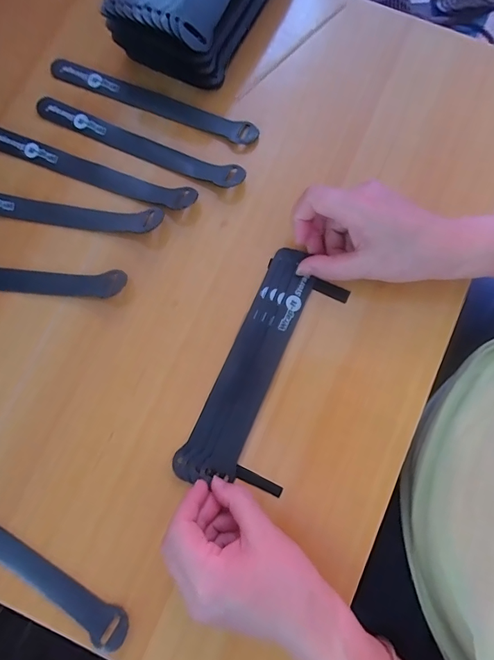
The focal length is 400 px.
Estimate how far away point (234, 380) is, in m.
0.314
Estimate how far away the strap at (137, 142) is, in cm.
35.1
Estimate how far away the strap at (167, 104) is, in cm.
36.0
